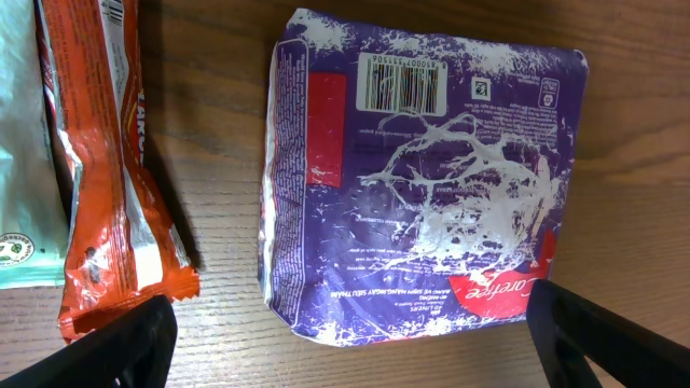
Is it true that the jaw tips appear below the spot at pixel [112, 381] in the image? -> No.
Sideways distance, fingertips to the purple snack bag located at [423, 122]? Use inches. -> 1.1 inches to the right.
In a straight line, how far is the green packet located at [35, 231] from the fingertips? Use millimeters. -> 108 millimeters.
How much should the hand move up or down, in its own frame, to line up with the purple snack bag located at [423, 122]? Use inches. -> 1.7 inches up.
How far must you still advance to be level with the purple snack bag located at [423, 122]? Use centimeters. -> 4.8 centimeters.
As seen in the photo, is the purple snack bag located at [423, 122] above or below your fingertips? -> Above.
